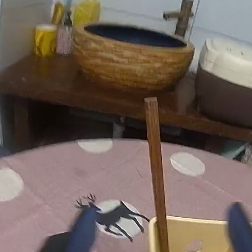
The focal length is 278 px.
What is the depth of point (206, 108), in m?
0.74
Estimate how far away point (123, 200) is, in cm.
41.0
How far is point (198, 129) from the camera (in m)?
0.74
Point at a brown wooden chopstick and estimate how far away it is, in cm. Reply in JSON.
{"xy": [159, 195], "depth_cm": 17.6}
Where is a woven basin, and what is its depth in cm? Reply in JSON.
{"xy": [131, 55], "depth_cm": 68.2}
